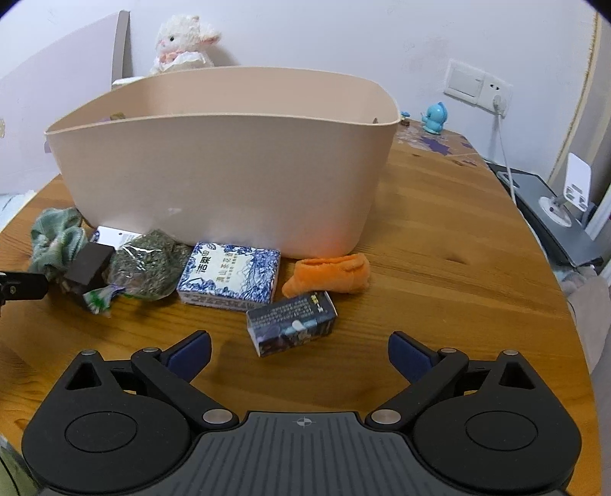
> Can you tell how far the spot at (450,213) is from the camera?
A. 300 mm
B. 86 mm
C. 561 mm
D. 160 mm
A
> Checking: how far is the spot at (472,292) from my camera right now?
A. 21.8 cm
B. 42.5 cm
A
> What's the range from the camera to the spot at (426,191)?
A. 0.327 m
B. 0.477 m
A
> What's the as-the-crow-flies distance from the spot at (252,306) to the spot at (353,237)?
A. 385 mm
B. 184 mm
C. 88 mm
C
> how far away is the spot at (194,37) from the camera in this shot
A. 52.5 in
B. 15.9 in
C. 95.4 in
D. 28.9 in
B
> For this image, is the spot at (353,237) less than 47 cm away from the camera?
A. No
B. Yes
B
